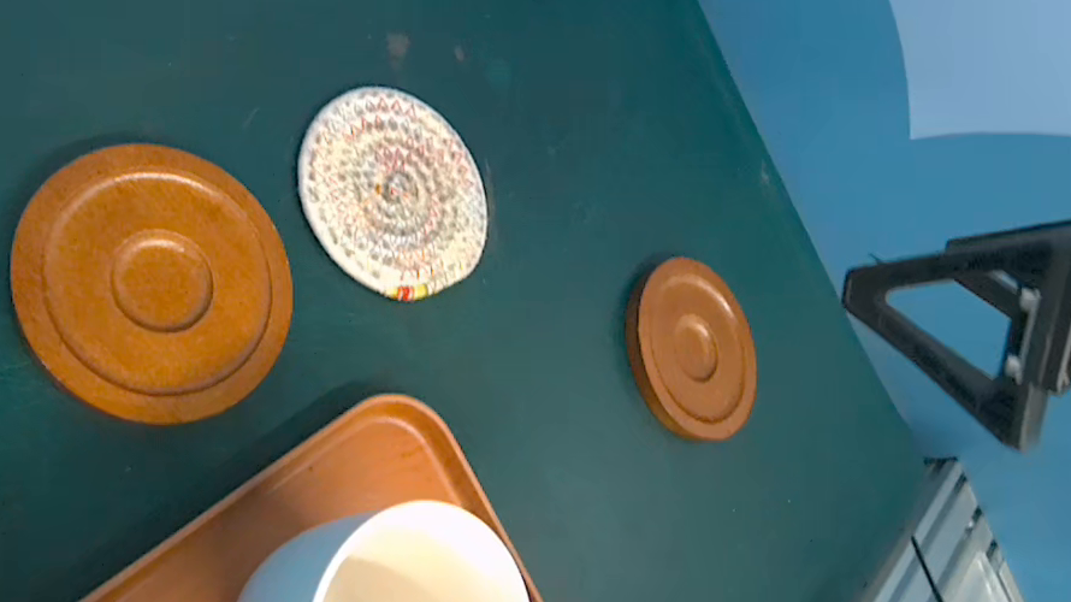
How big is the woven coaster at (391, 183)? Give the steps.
True span ≈ 10.2 cm
Edges: (332, 102), (452, 283)
Span in pixels = √((452 - 332)² + (283 - 102)²) = 217 px
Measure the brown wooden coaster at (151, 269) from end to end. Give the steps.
True span ≈ 10.5 cm
Edges: (152, 146), (152, 423)
Span in pixels = 423 - 146 = 277 px
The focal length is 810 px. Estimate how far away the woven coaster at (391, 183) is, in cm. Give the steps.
Depth = focal length · true span / span in pixels = 810 · 10.2 / 217 = 38.1 cm
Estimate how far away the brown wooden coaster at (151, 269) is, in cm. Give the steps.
Depth = focal length · true span / span in pixels = 810 · 10.5 / 277 = 30.7 cm
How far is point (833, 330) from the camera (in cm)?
61.4
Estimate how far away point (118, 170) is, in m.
0.324
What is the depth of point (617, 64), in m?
0.538
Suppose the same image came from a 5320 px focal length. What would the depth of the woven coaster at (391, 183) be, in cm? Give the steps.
Depth = focal length · true span / span in pixels = 5320 · 10.2 / 217 = 250.1 cm
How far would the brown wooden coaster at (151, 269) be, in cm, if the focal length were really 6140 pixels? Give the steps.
Depth = focal length · true span / span in pixels = 6140 · 10.5 / 277 = 232.7 cm
